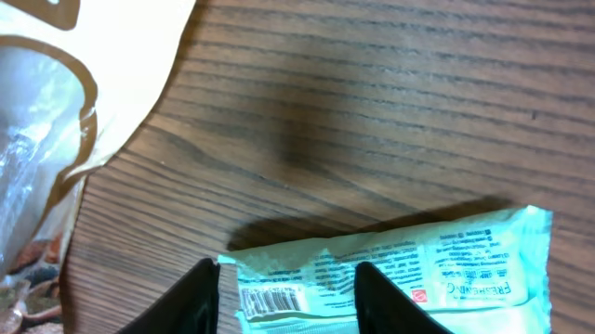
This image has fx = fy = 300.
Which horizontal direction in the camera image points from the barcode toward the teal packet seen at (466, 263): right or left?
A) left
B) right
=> B
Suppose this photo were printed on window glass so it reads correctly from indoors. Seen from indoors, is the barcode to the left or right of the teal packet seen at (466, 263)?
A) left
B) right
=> A
